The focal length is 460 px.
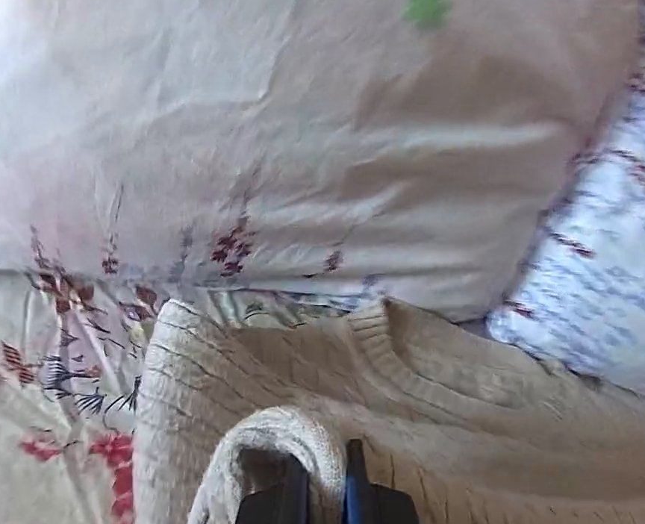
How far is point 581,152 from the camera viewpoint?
12.07 inches

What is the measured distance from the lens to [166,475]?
0.162 meters

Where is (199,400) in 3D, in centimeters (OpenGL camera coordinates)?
(-5.4, -5.9, -18.9)

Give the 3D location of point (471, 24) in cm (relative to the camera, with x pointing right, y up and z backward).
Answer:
(7.2, 12.2, -20.1)

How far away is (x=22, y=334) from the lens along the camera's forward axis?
202 millimetres

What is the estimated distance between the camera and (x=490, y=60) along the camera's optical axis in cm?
21.7

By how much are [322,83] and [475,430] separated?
0.726ft

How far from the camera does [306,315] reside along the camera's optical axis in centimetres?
28.7

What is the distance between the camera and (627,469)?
0.969 feet

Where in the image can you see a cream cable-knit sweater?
(478,423)

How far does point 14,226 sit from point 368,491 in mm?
203

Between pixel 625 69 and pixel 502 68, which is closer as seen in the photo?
pixel 502 68

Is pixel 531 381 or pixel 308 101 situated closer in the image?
pixel 308 101

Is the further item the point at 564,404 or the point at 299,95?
the point at 564,404

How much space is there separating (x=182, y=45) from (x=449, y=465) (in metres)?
0.249

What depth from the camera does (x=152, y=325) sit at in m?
0.240

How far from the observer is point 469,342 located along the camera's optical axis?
32.9cm

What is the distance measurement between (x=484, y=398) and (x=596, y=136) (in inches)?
8.65
